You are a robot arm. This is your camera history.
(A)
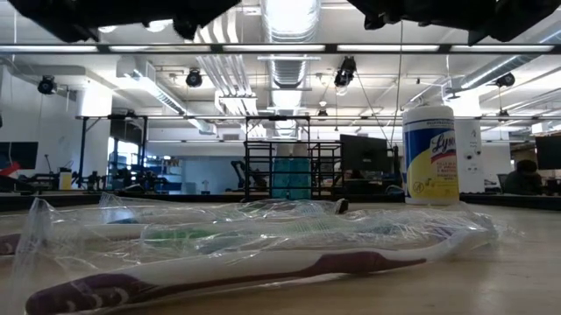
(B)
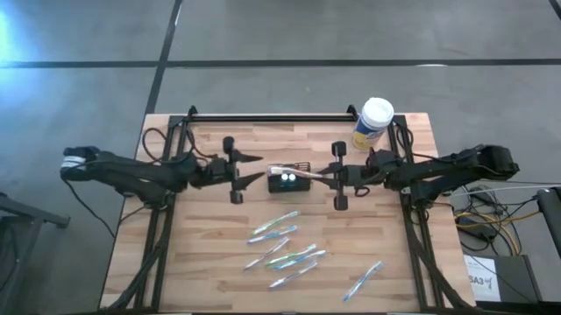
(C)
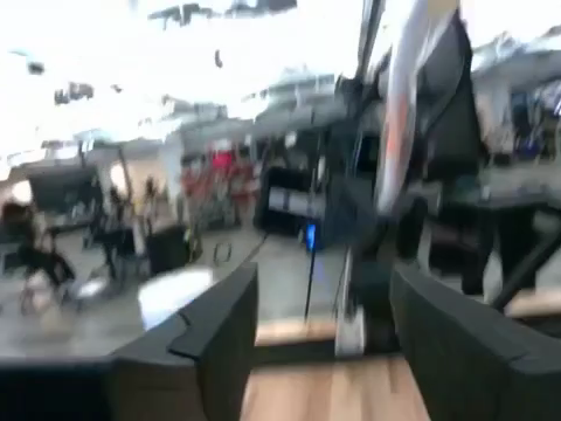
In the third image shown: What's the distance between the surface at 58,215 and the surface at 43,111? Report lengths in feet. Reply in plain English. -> I'd say 3.9 feet.
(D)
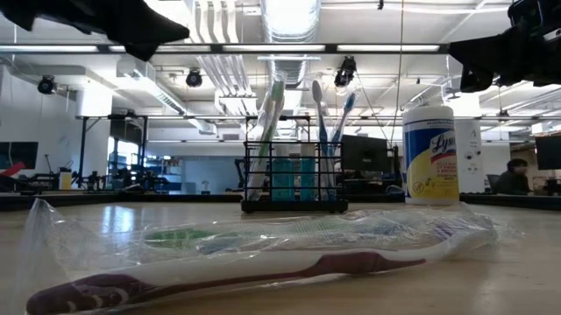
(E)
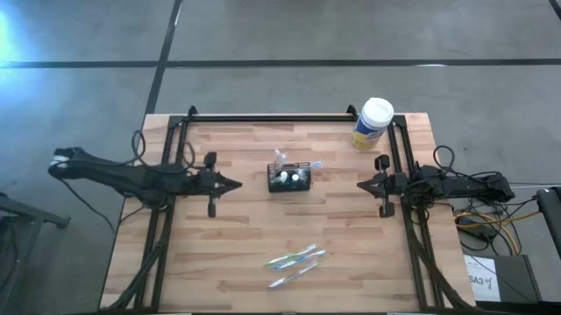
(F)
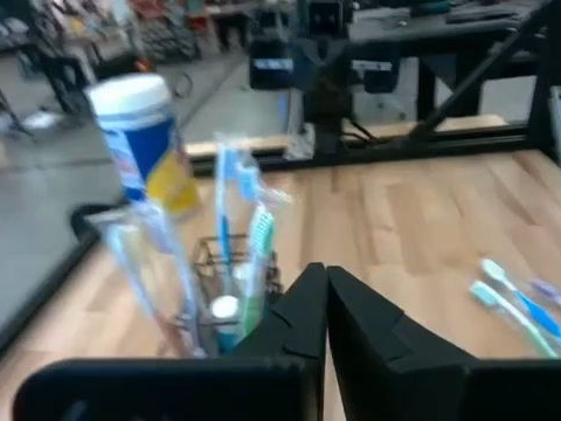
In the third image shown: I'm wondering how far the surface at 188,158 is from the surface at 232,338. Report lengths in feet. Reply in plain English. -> I'd say 15.4 feet.
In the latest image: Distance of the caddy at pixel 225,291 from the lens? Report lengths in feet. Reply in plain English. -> I'd estimate 1.1 feet.
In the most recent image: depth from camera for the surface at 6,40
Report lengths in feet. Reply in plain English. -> I'd say 11.8 feet.
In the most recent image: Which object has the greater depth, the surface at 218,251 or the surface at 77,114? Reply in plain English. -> The more distant is the surface at 77,114.
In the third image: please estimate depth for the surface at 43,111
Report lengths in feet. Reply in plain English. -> 14.0 feet from the camera.
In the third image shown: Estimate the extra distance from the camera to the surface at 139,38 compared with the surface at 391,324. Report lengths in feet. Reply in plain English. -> By about 11.0 feet.
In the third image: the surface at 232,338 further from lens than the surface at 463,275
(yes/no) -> No
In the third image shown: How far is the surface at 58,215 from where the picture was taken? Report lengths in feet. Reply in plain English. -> It's roughly 13.7 feet from the lens.
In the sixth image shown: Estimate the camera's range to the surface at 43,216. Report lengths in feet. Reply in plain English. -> Looks like 8.4 feet.
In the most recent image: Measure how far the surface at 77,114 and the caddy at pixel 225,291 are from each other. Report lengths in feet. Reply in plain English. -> Around 15.3 feet, point to point.
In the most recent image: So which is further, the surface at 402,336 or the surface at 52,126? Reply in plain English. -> The surface at 52,126 lies farther out.
